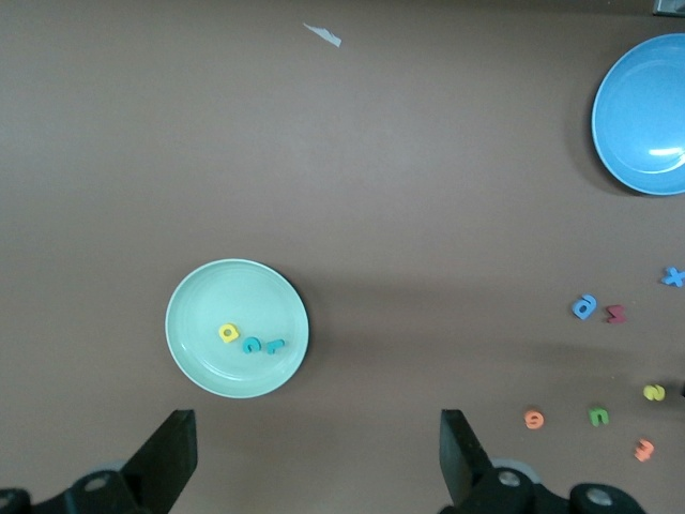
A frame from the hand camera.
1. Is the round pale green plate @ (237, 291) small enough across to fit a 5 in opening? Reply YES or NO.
NO
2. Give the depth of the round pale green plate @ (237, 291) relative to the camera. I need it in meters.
Its depth is about 0.584 m.
